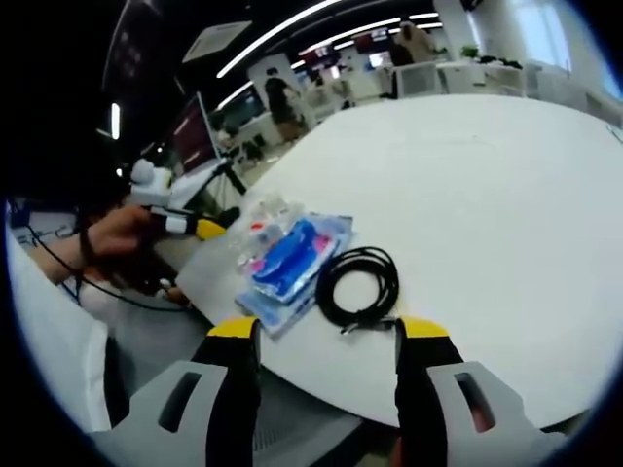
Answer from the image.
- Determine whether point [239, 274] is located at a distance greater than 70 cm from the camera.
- Nope
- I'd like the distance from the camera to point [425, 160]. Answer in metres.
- 0.40 m
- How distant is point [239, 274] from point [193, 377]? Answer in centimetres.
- 34 cm
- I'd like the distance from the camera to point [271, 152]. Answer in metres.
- 3.85 m
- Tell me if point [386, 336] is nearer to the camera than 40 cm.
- Yep
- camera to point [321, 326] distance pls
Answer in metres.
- 0.24 m
